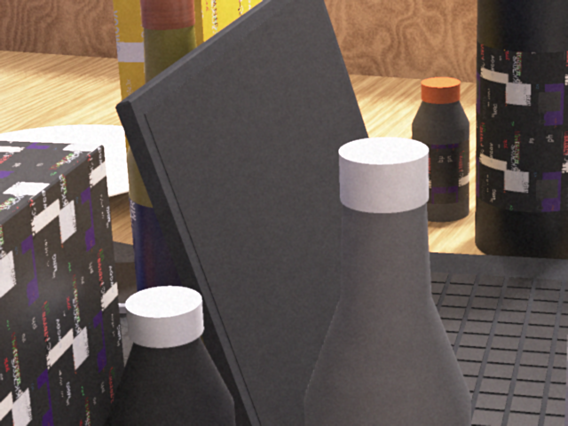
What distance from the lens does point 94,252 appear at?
1.698 ft

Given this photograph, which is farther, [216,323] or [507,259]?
[507,259]

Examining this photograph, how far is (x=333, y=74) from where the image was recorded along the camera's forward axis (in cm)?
88.0

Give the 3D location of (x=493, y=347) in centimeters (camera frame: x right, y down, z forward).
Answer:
(12.6, 8.1, 79.1)

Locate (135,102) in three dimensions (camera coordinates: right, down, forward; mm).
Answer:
(-66, -49, 587)

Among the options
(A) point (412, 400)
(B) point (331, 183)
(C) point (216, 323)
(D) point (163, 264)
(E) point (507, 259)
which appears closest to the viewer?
(A) point (412, 400)

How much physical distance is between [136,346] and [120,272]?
1.388 feet

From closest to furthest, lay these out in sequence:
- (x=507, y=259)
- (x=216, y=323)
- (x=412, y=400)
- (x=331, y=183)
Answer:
(x=412, y=400) < (x=216, y=323) < (x=331, y=183) < (x=507, y=259)

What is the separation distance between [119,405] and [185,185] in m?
0.131

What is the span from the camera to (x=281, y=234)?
2.359 ft

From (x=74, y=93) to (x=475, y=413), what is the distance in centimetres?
85.3

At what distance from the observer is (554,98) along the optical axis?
35.46 inches

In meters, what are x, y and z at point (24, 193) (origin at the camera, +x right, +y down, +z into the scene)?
(-0.092, -0.007, 0.468)

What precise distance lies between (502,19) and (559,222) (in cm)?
15.1

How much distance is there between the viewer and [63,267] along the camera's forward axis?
1.606 feet

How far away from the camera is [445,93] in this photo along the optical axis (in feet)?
3.298

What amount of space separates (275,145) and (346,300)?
299mm

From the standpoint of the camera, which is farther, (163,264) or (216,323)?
(163,264)

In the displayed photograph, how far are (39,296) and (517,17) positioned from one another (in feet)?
1.673

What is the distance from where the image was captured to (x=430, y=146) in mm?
1014

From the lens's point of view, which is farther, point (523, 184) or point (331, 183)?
point (523, 184)

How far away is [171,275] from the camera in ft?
2.482

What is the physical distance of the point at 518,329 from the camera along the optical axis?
0.813 meters
